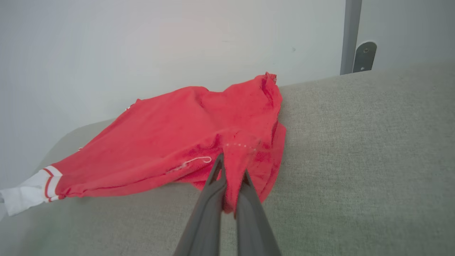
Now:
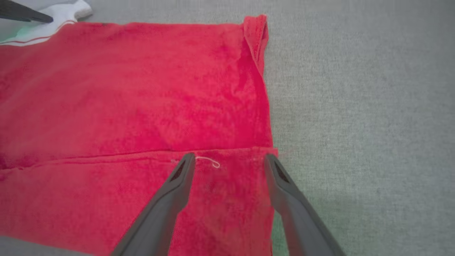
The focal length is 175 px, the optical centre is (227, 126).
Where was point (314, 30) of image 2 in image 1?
[398, 180]
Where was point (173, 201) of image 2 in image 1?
on the gripper
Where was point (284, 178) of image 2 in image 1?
on the gripper
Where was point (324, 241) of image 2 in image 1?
on the gripper
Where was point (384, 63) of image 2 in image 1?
out of view
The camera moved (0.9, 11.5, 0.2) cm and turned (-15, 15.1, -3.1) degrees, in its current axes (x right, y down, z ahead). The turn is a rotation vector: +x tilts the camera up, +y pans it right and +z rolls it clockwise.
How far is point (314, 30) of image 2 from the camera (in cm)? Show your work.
Match in image 1: (398, 180)
Lens distortion: too large to triangulate
Estimated depth ~ 18.9 cm
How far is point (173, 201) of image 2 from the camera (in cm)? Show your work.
Match in image 1: it moves with the camera, so can't triangulate
Estimated depth ~ 7.3 cm
